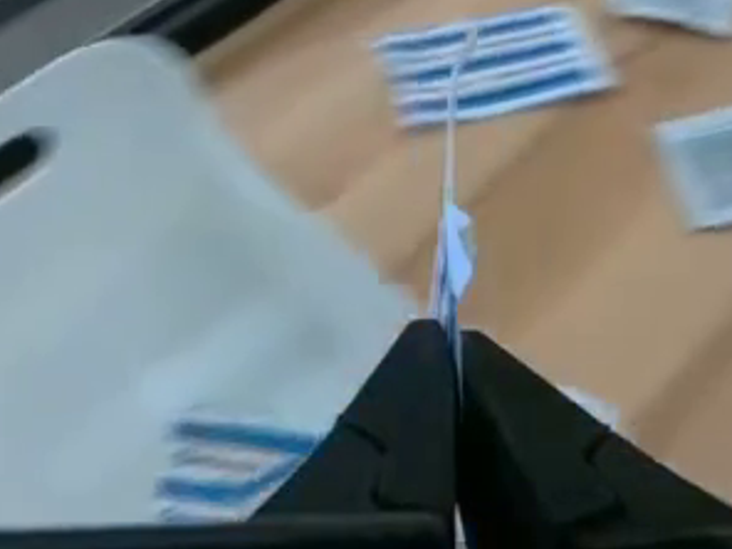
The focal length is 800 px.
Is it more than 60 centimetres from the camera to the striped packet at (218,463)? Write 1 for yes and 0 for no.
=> 0
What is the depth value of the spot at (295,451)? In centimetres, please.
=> 25.1 centimetres
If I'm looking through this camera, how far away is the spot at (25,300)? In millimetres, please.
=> 268 millimetres
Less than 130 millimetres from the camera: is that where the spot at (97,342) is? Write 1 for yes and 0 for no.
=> 0
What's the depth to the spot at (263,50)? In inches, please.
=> 13.2 inches
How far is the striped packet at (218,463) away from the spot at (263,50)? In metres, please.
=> 0.175 metres
